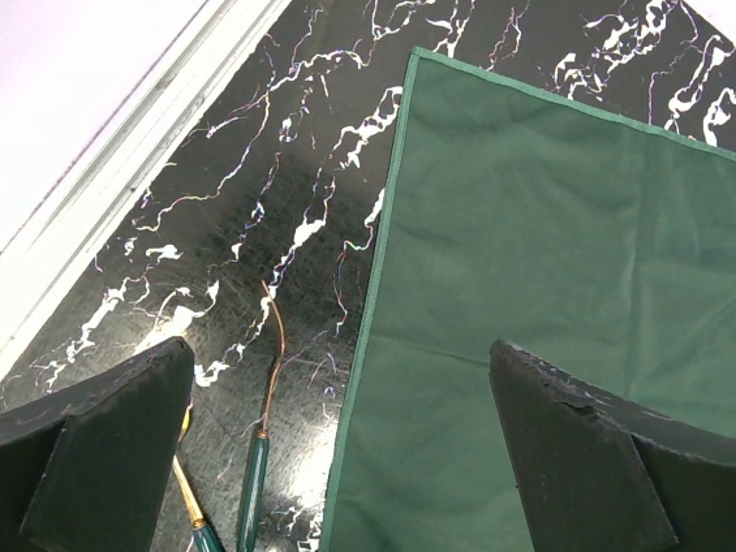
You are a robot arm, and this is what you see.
Which of these is closer to the viewer: the surface at (x=727, y=462) or the surface at (x=347, y=202)?
Options: the surface at (x=347, y=202) | the surface at (x=727, y=462)
the surface at (x=727, y=462)
From where the camera stands, is the surface at (x=31, y=232) or the surface at (x=425, y=181) closer?
Options: the surface at (x=31, y=232) | the surface at (x=425, y=181)
the surface at (x=31, y=232)
From the camera, how far is the surface at (x=594, y=313)?
Options: 152mm | 733mm | 256mm | 433mm
433mm
distance camera the surface at (x=410, y=384)
Options: 708mm | 386mm | 1298mm | 2379mm
386mm
Taking 850mm as the threshold, is the surface at (x=104, y=8) beyond it from the camera?
Options: Yes | No
No
Give me the direct distance from the surface at (x=347, y=202) to the surface at (x=594, y=313).
Options: 118mm | 229mm
229mm
